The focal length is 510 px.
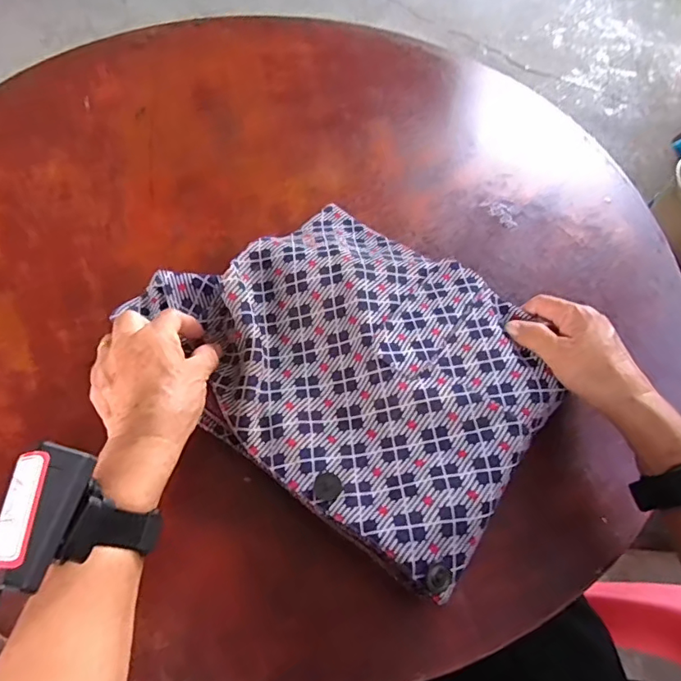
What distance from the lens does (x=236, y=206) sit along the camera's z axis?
1.755ft

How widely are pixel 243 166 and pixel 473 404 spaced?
366mm

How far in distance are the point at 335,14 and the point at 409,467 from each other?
1.695m

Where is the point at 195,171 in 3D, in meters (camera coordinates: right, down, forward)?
(-0.159, -0.186, 0.556)

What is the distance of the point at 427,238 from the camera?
535 mm

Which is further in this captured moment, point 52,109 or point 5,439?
point 52,109

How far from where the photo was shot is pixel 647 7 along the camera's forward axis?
1718mm

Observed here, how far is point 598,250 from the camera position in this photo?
1.779 ft

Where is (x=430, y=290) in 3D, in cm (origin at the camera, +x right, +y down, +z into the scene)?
(8.0, -4.4, 44.8)

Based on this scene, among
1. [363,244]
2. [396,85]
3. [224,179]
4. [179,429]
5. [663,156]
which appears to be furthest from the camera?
[663,156]

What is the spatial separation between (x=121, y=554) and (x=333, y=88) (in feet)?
1.931

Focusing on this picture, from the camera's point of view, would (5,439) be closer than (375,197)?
Yes

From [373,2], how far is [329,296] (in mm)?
1623

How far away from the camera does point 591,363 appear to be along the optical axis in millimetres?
383

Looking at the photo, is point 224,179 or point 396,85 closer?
point 224,179

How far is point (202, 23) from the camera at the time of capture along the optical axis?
0.673m

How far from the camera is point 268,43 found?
67.4 centimetres

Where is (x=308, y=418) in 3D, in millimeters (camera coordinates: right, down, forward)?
(-25, 61, 394)

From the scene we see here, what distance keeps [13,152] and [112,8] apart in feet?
4.110

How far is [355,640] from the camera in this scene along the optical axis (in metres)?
0.345

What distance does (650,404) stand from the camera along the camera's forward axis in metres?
0.360

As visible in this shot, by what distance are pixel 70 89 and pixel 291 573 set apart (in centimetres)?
59.5

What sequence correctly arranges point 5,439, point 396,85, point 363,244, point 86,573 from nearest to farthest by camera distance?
point 86,573
point 5,439
point 363,244
point 396,85
